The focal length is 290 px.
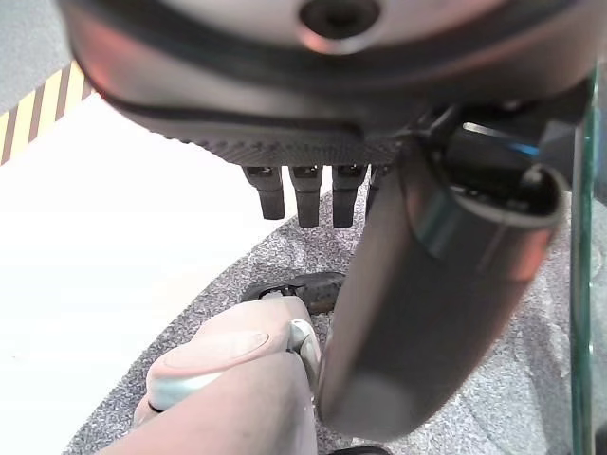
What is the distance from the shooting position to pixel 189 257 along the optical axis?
0.477m

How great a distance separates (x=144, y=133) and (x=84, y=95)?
4.99 inches

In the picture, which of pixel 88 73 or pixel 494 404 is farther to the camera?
pixel 494 404

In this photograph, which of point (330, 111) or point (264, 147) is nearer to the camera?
point (330, 111)

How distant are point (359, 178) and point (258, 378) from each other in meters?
0.127

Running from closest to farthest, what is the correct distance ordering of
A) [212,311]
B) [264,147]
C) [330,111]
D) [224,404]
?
[330,111] < [264,147] < [224,404] < [212,311]

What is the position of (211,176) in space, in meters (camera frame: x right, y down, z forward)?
(-0.187, -0.109, 0.497)

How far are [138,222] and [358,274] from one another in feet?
1.693

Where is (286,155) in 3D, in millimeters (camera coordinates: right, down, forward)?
(-8, -23, 78)

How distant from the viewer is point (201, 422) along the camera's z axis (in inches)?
4.76

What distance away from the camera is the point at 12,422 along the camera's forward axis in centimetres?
43.0

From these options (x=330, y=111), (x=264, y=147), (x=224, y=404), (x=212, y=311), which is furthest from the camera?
(x=212, y=311)

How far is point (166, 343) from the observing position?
1.514 ft

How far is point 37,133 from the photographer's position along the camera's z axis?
48.4 centimetres

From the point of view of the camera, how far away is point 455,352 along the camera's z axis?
0.060 meters

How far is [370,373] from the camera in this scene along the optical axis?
70mm

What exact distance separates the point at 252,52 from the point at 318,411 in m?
0.106

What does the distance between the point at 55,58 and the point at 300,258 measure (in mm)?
568

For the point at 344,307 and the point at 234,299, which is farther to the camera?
the point at 234,299

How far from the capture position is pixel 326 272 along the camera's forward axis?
18.98 inches

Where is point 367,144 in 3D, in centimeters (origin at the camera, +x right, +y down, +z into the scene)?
(1.0, -2.0, 6.0)

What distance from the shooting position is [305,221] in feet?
0.657

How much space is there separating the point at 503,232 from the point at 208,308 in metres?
0.484
